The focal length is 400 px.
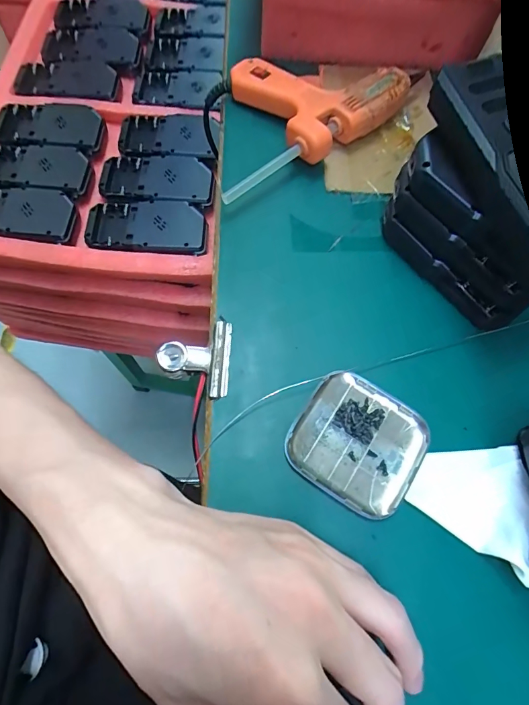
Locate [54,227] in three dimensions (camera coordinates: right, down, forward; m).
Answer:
(-0.203, -0.121, 0.389)

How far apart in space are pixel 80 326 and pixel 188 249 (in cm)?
19.6

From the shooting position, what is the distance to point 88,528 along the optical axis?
6.66 inches

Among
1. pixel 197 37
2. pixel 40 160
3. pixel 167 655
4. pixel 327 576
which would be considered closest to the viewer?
pixel 167 655

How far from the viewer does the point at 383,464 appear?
0.776 ft

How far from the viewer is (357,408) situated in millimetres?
247

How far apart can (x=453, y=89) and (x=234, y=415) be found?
0.223m

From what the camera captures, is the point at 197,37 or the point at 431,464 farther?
the point at 197,37

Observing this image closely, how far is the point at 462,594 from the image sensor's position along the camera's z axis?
0.217 meters

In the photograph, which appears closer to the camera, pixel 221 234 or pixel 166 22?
pixel 221 234

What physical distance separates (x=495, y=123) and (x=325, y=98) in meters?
0.131

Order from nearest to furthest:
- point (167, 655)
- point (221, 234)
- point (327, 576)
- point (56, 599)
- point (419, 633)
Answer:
point (167, 655)
point (327, 576)
point (419, 633)
point (221, 234)
point (56, 599)

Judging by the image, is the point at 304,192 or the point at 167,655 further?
the point at 304,192

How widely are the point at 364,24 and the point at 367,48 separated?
0.019 metres

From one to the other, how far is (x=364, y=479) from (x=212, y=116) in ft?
1.327

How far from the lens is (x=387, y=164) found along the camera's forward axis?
32.0 centimetres

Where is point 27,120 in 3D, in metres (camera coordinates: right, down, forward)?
(-0.268, -0.262, 0.456)

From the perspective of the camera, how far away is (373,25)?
0.327 m

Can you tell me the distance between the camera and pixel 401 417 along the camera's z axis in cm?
24.7

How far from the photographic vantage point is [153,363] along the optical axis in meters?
0.978

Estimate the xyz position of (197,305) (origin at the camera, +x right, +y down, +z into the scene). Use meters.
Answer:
(-0.070, -0.049, 0.416)

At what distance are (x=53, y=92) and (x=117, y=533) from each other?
0.501 meters

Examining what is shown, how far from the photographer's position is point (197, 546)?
16.7cm
